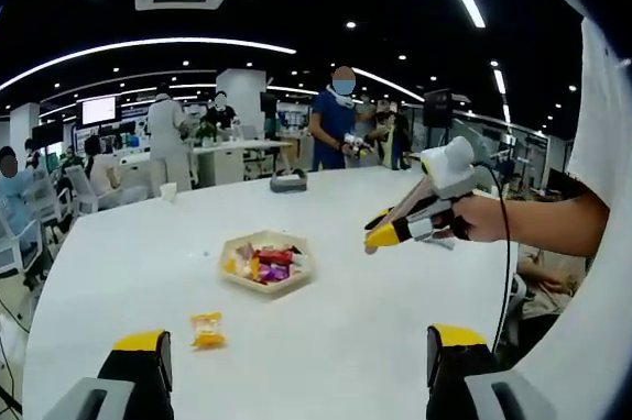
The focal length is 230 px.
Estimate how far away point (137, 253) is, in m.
0.51
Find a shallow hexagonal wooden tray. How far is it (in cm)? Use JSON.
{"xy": [260, 239], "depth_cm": 57.8}
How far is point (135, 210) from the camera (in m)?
0.78
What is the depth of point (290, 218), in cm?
75.5
